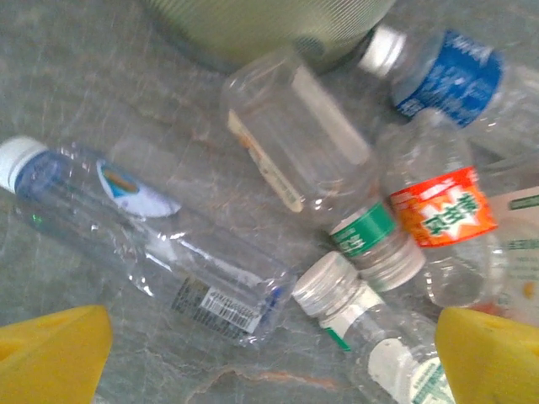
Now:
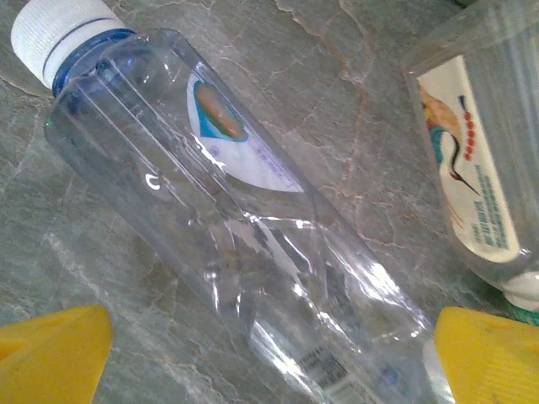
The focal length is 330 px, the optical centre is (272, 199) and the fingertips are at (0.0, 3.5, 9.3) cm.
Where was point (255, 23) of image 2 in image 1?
[131, 126]
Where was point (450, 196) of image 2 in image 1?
[271, 184]
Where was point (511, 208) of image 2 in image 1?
[285, 176]
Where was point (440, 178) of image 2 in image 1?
[264, 176]
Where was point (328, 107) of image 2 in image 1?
[189, 158]
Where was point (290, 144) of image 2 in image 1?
[171, 186]
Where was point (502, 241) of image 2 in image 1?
[293, 197]
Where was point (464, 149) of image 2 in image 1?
[256, 154]
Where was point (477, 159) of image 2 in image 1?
[261, 157]
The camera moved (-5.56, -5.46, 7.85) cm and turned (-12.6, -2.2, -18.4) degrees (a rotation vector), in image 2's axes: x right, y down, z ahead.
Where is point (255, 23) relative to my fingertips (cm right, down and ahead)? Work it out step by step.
Match in image 1: (131, 126)
Lens distortion: small
Without the rotation = (131, 126) rotated by (12.6, 2.2, 18.4) degrees = (178, 4)
Shift in x = 178 - 255 = -77 px
Pixels from centre = 178 - 272 = -94 px
Depth = (focal length × move right - pixels from centre × move ahead) / shift = (330 × (-5.56) - (-94) × 7.85) / (-77) = (-1834.8 - (-737.9)) / (-77) = -1096.9 / (-77) = 14.2 cm
Right of the camera = (x - centre x) × depth / focal length = (255 - 272) × 14.2 / 330 = -0.7 cm
Down from the camera = (y - centre y) × depth / focal length = (23 - 199) × 14.2 / 330 = -7.6 cm
From the fingertips = (right, down, depth) - fingertips = (-0.7, -7.6, 14.2) - (0.0, 3.5, 9.3) = (-0.7, -11.1, 4.9) cm
Is that point where the fingertips would close? no
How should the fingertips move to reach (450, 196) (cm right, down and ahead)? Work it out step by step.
Match in image 1: (271, 184)
Lens distortion: small
Without the rotation = (271, 184) rotated by (12.6, 2.2, 18.4) degrees = (301, 113)
Shift in x = 301 - 450 = -149 px
Pixels from centre = 301 - 272 = 29 px
Depth = (focal length × move right - pixels from centre × move ahead) / shift = (330 × (-5.56) - 29 × 7.85) / (-149) = (-1834.8 - 227.65) / (-149) = -2062.45 / (-149) = 13.8 cm
Right of the camera = (x - centre x) × depth / focal length = (450 - 272) × 13.8 / 330 = 7.4 cm
Down from the camera = (y - centre y) × depth / focal length = (196 - 199) × 13.8 / 330 = -0.1 cm
From the fingertips = (right, down, depth) - fingertips = (7.4, -0.1, 13.8) - (0.0, 3.5, 9.3) = (7.4, -3.6, 4.5) cm
Is that point where the fingertips would close? no
